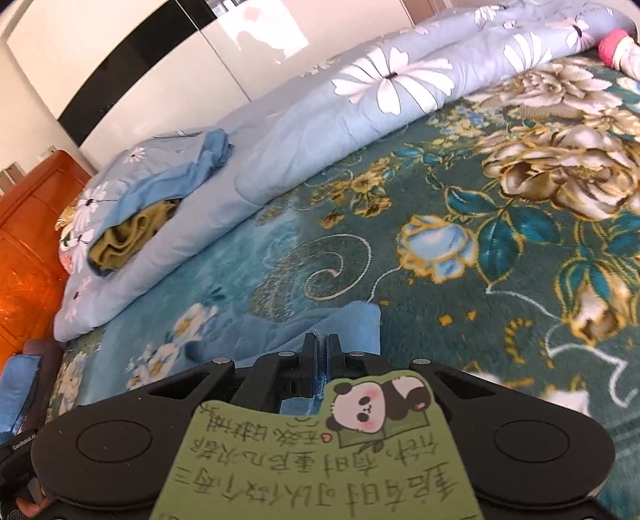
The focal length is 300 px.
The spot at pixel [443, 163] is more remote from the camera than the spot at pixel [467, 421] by 26 centimetres.
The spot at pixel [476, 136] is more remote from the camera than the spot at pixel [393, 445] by 26 centimetres.
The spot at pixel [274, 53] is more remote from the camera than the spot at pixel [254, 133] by 59 centimetres.
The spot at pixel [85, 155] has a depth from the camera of 133 centimetres.
